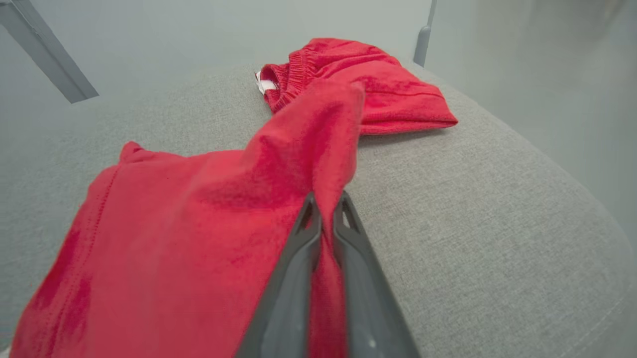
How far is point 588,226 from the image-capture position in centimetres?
16.9

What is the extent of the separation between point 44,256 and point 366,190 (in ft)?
0.783

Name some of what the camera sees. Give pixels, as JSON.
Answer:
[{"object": "garment", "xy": [174, 239]}]

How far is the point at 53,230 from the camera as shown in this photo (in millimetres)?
177

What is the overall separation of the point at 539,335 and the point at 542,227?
0.246 ft

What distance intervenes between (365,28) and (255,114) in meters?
0.609

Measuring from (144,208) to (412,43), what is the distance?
0.876 meters

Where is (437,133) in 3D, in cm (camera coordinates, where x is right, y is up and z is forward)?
(11.6, 4.3, 23.9)

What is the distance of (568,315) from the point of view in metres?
0.137

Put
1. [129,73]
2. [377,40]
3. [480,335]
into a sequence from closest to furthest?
[480,335]
[129,73]
[377,40]

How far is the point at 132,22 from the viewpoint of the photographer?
0.529 metres

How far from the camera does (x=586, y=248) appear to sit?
16.0cm

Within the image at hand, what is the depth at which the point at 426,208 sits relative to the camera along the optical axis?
0.186m

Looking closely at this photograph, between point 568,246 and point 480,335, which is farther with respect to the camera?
point 568,246

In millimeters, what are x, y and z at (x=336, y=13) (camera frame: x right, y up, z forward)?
(49, 440, 653)

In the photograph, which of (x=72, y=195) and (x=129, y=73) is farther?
(x=129, y=73)

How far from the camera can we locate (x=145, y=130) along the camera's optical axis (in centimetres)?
24.7

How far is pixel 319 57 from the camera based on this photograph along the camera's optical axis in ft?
0.862
